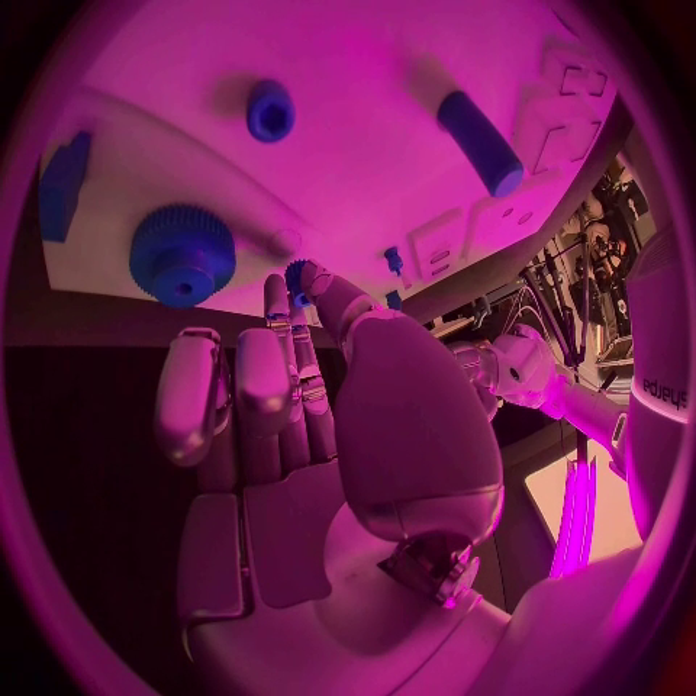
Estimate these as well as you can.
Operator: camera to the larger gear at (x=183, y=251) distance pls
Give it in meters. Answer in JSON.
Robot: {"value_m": 0.07}
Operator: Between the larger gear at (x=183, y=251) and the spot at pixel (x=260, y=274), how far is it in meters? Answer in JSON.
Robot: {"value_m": 0.07}
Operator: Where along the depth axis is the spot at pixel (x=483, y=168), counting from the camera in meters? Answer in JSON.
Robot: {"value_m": 0.05}
